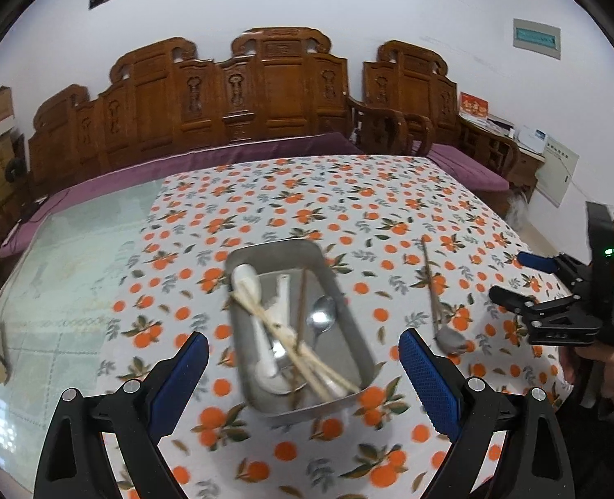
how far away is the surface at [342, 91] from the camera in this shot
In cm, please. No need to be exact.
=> 118 centimeters
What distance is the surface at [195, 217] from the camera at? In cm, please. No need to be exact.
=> 47 centimeters
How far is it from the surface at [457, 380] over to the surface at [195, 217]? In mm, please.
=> 495 millimeters
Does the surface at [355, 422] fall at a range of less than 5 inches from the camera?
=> no
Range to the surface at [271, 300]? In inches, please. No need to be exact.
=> 12 inches
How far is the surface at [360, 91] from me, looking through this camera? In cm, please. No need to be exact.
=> 124 centimeters
